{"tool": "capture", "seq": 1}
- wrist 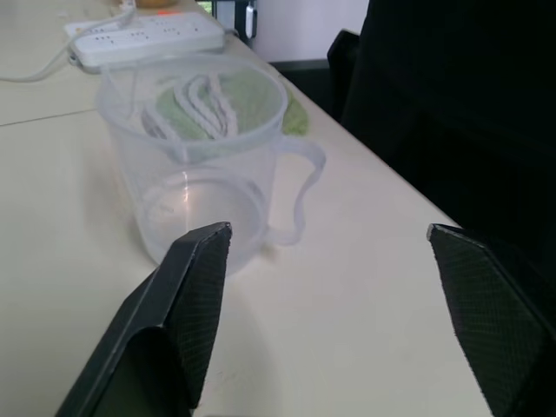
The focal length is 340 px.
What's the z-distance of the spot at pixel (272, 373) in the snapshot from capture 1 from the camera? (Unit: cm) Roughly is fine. 18
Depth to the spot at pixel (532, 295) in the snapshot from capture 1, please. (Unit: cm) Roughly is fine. 6
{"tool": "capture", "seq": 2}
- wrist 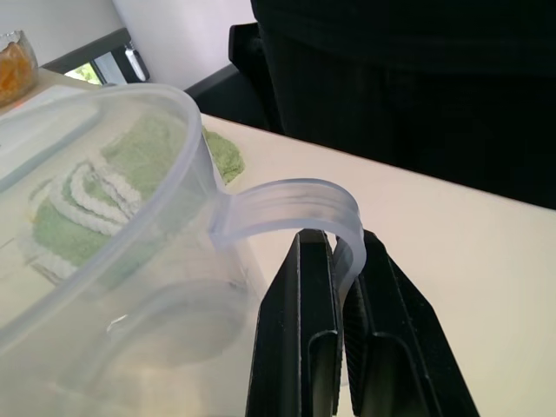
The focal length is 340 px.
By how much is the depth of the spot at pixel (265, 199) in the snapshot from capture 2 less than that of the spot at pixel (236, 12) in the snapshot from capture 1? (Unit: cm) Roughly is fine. 82
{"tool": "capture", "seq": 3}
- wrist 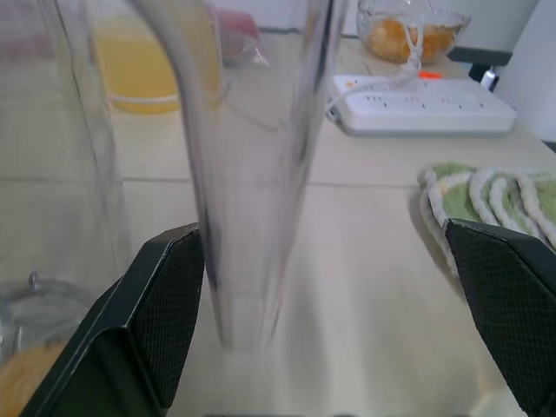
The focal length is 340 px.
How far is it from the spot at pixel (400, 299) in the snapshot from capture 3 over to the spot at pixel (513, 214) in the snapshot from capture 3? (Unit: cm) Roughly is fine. 12
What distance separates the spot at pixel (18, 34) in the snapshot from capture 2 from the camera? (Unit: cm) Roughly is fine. 50
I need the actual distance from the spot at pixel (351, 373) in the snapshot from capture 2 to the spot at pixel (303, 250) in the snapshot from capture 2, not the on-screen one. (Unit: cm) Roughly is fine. 3
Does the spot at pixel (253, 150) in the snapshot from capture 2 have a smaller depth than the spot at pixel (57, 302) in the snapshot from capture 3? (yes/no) no
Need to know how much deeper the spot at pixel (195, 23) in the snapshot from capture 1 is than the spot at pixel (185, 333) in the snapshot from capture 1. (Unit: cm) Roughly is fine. 41
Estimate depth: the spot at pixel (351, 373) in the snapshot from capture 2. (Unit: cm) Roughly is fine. 7
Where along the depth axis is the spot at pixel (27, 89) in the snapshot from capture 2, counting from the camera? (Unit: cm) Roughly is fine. 48
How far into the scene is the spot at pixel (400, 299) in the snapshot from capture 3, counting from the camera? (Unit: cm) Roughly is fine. 20
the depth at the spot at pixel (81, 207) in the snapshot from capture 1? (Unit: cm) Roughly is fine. 24
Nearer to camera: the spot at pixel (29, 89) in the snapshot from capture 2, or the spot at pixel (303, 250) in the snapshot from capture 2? spot at pixel (303, 250) in the snapshot from capture 2
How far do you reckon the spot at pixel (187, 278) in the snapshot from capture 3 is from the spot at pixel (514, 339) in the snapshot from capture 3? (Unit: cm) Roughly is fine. 7
